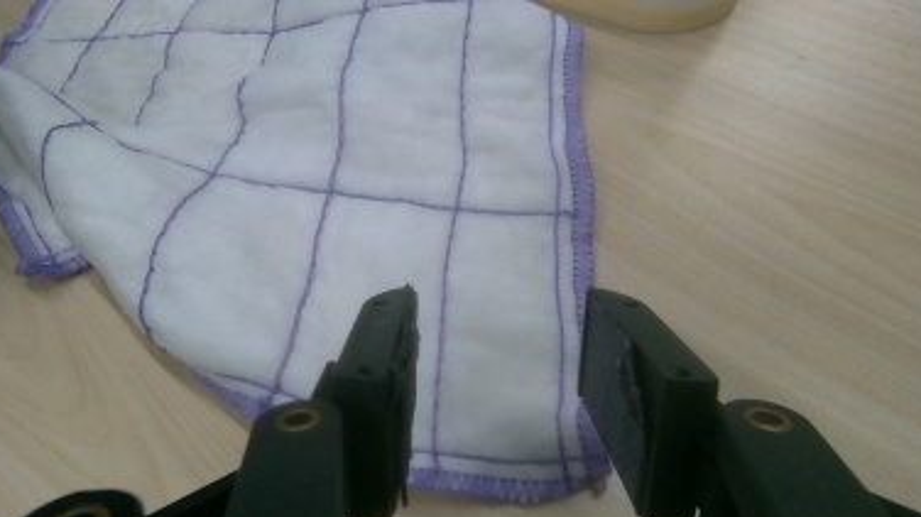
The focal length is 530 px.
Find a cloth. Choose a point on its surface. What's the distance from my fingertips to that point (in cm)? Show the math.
Where the fingertips would meet: pixel (491, 325), depth ≈ 11.2 cm
Cloth: pixel (287, 155), depth ≈ 19.9 cm
Forward = object depth − fingertip depth = 19.9 − 11.2 = 8.7 cm
Right of the fingertips ≈ -6.9 cm
Down from the fingertips ≈ -5.8 cm
Total distance = √(forward² + right² + down²) = √(8.7² + (-6.9)² + (-5.8)²) = 12.5 cm
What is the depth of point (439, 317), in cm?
16.1
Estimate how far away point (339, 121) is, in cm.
20.5
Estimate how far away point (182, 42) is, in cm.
23.8
